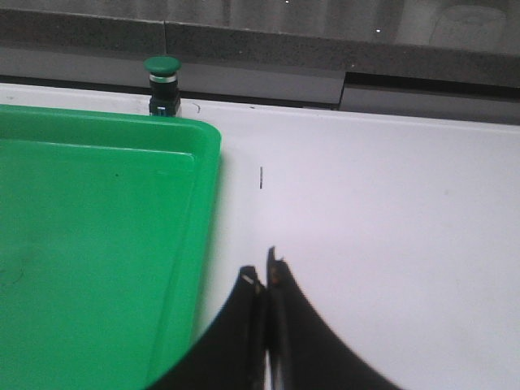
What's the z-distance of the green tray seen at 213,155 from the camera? About 36.9 centimeters from the camera.
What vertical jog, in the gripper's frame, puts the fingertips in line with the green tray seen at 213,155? For the arm to point straight at the green tray seen at 213,155, its up/down shift in gripper coordinates is 3.3 centimeters down.
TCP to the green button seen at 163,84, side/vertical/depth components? About 10.2 centimeters left, 2.4 centimeters up and 32.7 centimeters forward.
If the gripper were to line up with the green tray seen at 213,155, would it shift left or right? From what I can see, left.
